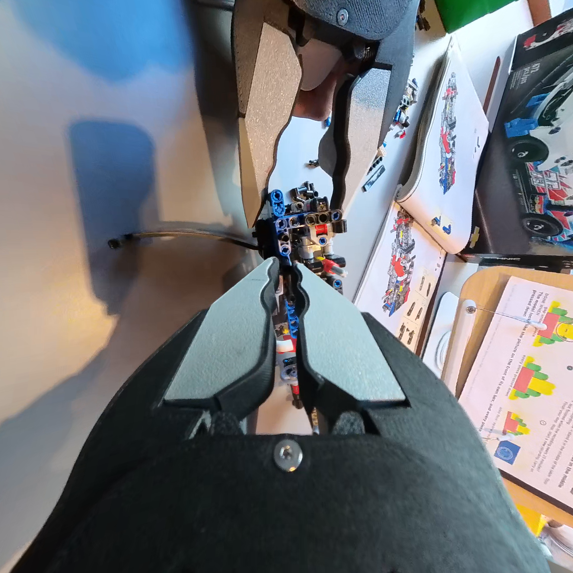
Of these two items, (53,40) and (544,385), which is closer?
(53,40)

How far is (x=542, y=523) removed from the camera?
1.082m

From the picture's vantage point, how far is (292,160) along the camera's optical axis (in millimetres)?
251

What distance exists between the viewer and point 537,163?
0.425 m

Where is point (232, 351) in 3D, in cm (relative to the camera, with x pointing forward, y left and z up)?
(7.8, 1.7, -2.1)

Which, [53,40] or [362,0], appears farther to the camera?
[53,40]

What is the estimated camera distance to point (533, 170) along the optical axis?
426mm

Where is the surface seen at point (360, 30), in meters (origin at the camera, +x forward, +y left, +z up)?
(0.127, -0.038, 0.132)

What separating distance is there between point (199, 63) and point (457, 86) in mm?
408

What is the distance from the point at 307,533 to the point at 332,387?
0.032 meters

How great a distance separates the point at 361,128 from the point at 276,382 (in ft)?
0.832

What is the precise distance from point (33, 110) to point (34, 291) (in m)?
0.111

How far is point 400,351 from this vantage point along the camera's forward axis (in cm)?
7.9

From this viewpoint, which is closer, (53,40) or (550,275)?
(53,40)

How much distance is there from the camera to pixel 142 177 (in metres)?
0.183

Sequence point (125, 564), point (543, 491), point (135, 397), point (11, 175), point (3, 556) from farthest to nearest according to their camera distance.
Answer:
point (543, 491), point (3, 556), point (11, 175), point (135, 397), point (125, 564)

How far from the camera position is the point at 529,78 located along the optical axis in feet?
1.519

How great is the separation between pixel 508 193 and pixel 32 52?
63.1 cm

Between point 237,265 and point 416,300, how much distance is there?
1.093 feet

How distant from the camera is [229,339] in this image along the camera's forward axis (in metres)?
0.082

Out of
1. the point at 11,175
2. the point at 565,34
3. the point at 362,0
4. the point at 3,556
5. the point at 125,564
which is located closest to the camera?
the point at 125,564

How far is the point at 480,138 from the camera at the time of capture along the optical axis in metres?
0.454

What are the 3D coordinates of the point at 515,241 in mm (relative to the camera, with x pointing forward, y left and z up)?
(419, -393, 76)
